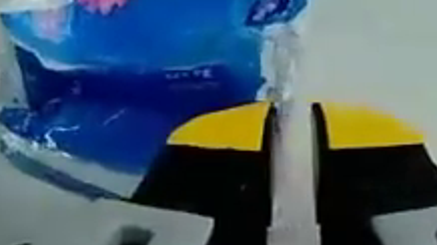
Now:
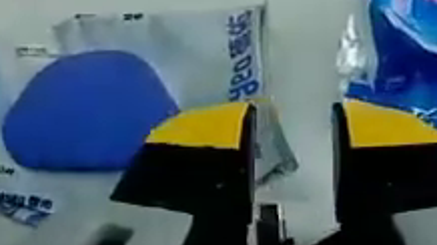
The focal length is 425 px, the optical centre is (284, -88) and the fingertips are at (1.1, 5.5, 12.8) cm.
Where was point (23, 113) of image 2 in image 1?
out of view
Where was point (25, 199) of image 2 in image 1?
out of view
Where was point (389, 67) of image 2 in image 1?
[43, 89]
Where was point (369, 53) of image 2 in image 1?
[16, 78]
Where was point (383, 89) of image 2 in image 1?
[43, 112]
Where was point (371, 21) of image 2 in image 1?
[12, 45]
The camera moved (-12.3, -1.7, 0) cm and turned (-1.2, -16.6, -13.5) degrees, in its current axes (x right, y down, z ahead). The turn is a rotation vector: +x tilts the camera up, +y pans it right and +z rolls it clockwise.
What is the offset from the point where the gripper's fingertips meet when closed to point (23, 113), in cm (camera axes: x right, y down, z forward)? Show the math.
In image 1: out of view, so can't triangulate
Estimated depth ≈ 18.7 cm
Right of the camera ≈ -14.8 cm
Down from the camera ≈ 11.4 cm
Offset = (right, down, depth) - fingertips = (-14.8, 11.4, 18.7) - (1.1, 5.5, 12.8) = (-15.9, 5.9, 5.9) cm
Between the fingers? no
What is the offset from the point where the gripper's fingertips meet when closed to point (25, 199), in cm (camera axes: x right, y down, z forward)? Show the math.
In image 1: out of view, so can't triangulate
Estimated depth ≈ 14.8 cm
Right of the camera ≈ -13.2 cm
Down from the camera ≈ 14.7 cm
Offset = (right, down, depth) - fingertips = (-13.2, 14.7, 14.8) - (1.1, 5.5, 12.8) = (-14.3, 9.2, 2.0) cm
Between the fingers? no
